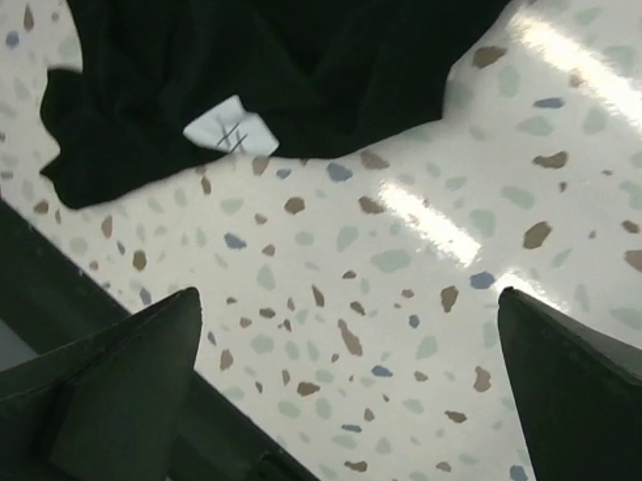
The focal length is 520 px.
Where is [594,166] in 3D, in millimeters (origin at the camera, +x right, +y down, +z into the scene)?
(162, -44, 293)

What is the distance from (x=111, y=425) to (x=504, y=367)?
30.1 cm

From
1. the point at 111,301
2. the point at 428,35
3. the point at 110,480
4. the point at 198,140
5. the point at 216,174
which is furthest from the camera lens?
the point at 111,301

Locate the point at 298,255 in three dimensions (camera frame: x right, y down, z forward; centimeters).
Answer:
(-1.6, 1.1, 38.4)

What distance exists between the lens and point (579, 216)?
0.303 meters

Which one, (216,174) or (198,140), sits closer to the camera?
(198,140)

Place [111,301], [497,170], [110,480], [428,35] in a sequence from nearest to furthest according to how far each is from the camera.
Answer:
[110,480]
[428,35]
[497,170]
[111,301]

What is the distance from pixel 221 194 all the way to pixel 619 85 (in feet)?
0.904

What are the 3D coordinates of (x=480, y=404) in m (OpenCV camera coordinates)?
(0.113, 0.116, 0.356)

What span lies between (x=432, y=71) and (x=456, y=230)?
0.105 metres

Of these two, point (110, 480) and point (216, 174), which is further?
point (216, 174)

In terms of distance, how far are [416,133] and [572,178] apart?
3.90 inches

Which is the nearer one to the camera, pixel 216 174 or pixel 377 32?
pixel 377 32

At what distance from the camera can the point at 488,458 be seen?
1.193 feet

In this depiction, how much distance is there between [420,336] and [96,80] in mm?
299

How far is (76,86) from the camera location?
41.7 centimetres

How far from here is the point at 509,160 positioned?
31.1 cm

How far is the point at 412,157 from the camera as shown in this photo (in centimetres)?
33.4

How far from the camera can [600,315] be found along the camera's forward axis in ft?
1.021

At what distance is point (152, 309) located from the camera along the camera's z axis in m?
0.128

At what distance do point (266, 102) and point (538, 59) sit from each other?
0.545ft

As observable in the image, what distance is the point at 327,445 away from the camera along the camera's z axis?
415mm

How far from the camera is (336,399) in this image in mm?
401
